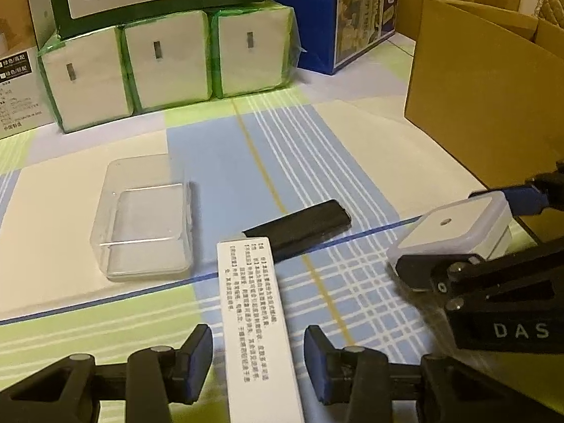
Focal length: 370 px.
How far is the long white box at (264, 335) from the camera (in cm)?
14.5
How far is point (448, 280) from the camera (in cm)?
15.0
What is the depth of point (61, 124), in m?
0.323
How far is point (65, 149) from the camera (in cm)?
31.2
